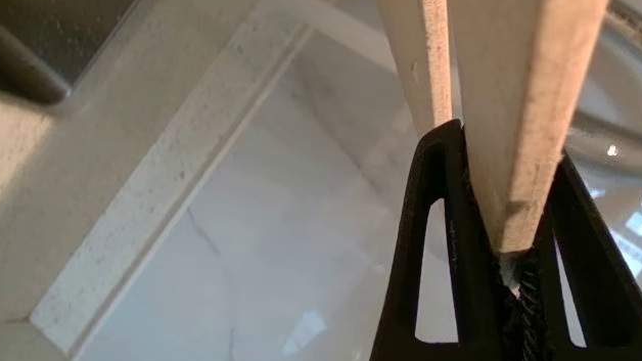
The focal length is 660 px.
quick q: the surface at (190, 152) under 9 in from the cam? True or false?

False.

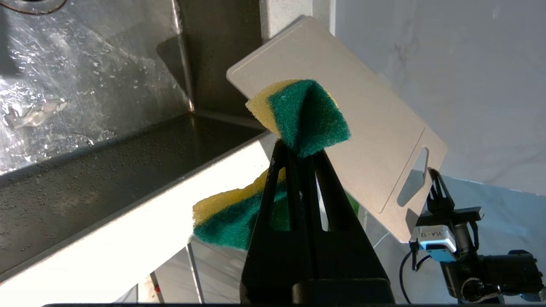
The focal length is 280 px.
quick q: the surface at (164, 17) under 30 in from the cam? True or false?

True.

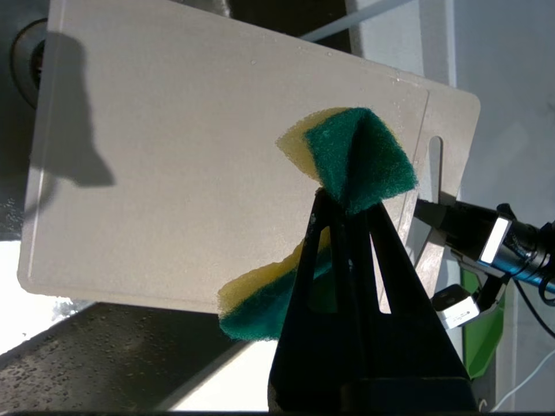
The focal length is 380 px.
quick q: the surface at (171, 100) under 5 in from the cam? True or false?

False.

